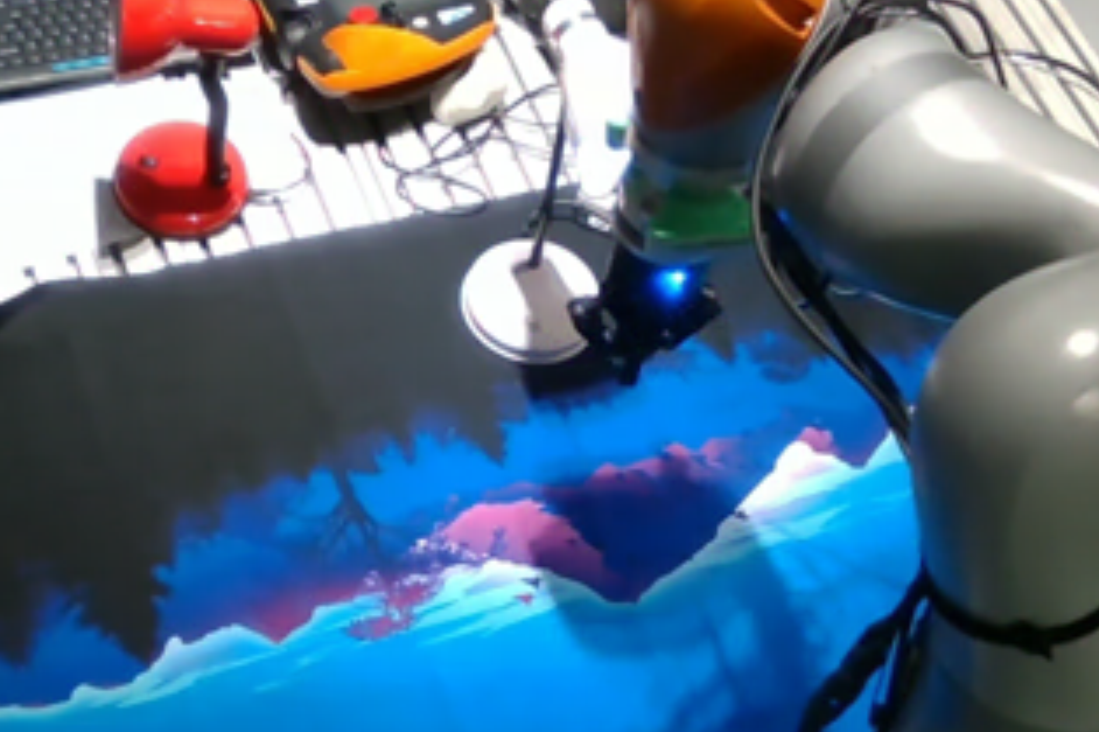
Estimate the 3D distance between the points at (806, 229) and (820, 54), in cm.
16.8
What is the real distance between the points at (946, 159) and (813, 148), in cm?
7.9
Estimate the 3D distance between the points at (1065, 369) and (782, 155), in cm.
25.8
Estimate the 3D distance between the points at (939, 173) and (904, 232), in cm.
3.5
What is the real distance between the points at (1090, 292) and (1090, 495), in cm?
9.7
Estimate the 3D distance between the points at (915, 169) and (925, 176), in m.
0.007
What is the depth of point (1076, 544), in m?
0.765
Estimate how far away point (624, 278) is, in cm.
122.4
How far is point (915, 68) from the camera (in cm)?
87.8
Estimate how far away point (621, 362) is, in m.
1.318
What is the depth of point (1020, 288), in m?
0.777
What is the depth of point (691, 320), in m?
1.294
